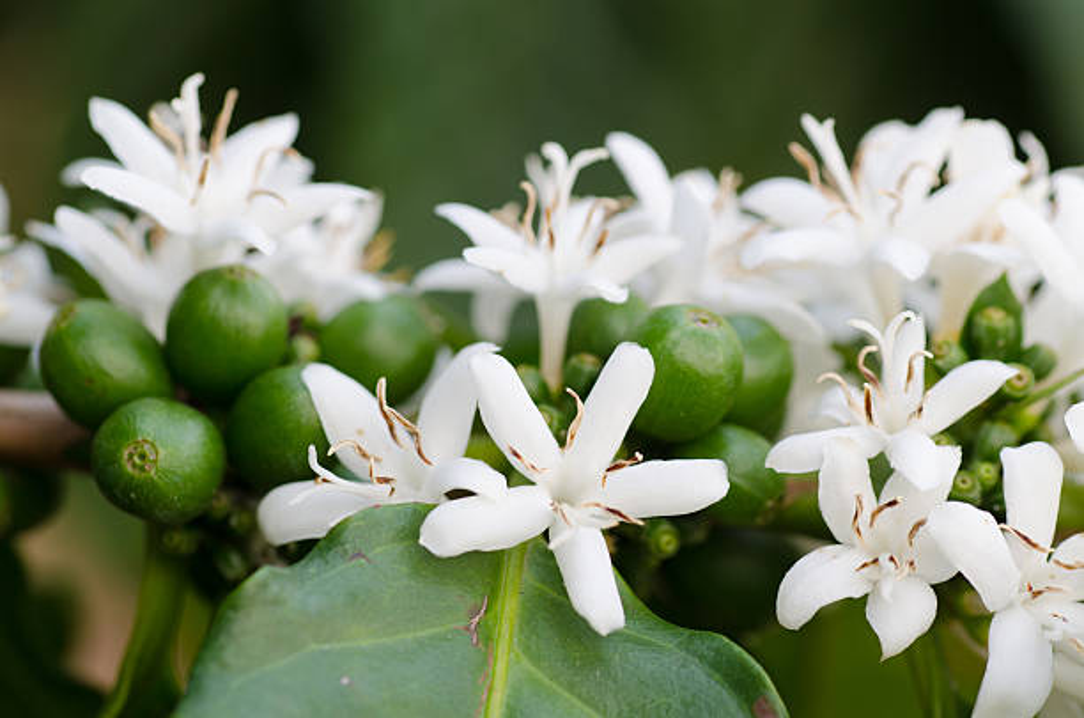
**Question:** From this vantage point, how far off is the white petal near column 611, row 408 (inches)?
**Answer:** 7.3in.

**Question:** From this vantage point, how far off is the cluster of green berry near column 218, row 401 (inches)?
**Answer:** 8.2in.

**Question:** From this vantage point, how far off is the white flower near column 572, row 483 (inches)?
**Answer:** 7.4in.

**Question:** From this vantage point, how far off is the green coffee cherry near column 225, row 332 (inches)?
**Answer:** 8.0in.

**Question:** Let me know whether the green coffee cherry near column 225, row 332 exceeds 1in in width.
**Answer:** No

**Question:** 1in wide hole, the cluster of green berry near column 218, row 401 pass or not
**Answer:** No

